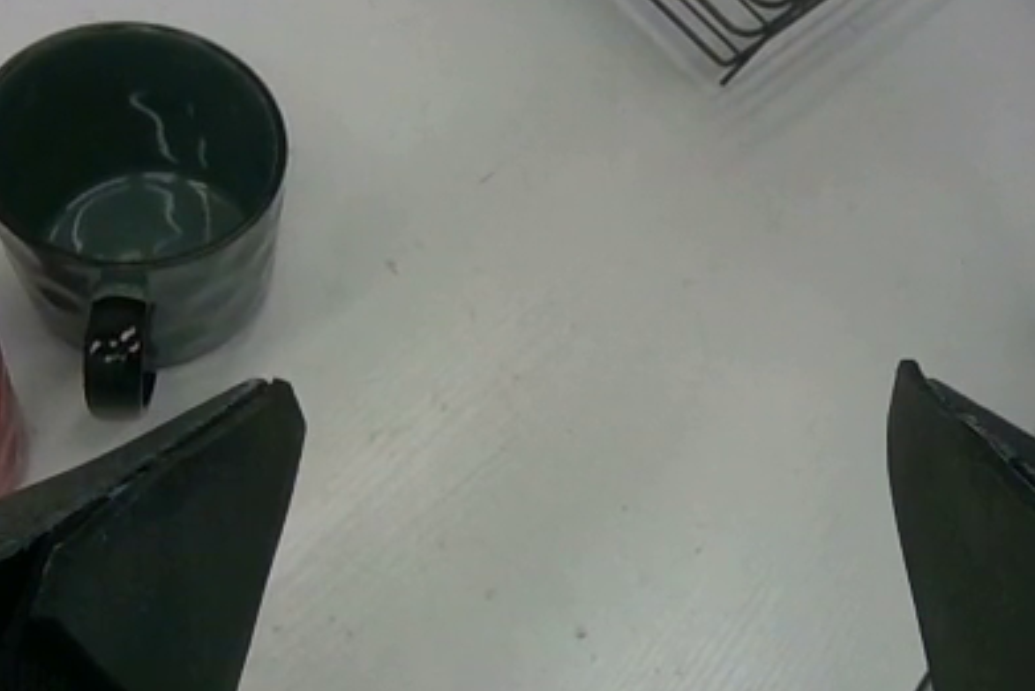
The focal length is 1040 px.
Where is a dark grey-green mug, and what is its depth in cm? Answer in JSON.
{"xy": [125, 138], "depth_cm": 35.6}
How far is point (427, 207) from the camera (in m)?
0.435
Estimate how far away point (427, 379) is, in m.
0.401
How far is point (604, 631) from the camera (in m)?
0.380
